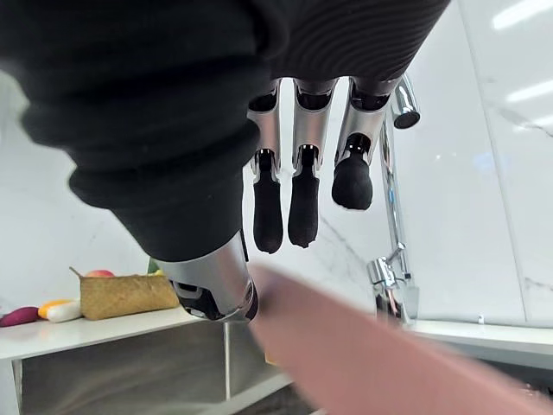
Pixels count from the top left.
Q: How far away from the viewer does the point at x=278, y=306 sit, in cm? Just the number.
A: 11.2
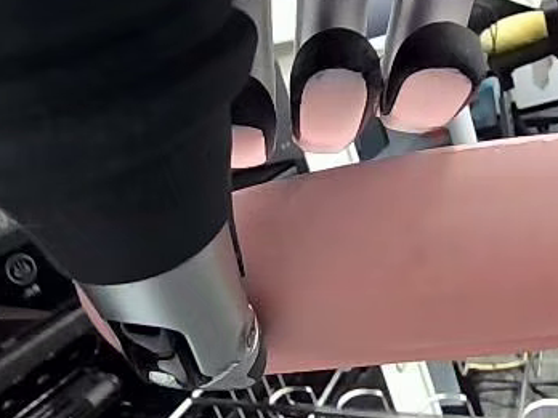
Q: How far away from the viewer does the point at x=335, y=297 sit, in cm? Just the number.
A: 11.7
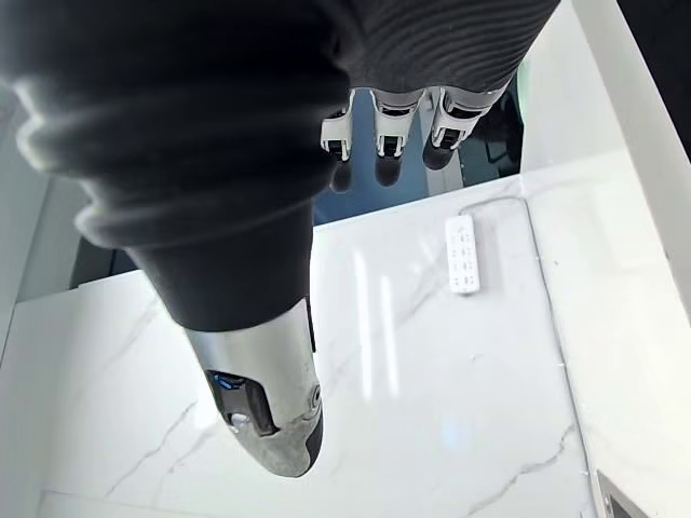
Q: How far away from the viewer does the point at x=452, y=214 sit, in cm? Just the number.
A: 91.2
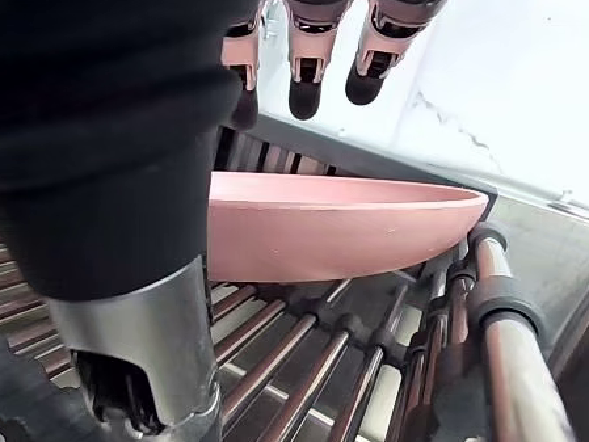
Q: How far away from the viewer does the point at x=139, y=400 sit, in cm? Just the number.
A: 6.4
